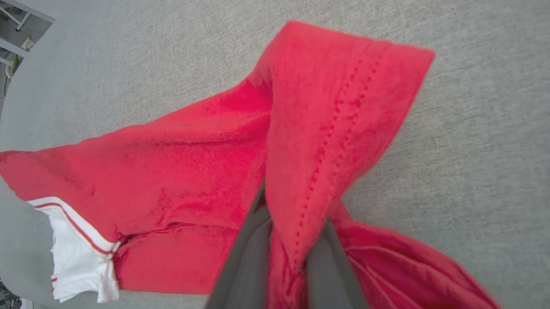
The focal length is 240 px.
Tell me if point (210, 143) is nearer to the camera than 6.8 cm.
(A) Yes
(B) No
B
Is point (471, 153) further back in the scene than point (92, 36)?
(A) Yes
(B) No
B
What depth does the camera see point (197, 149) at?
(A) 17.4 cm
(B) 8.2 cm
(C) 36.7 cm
A
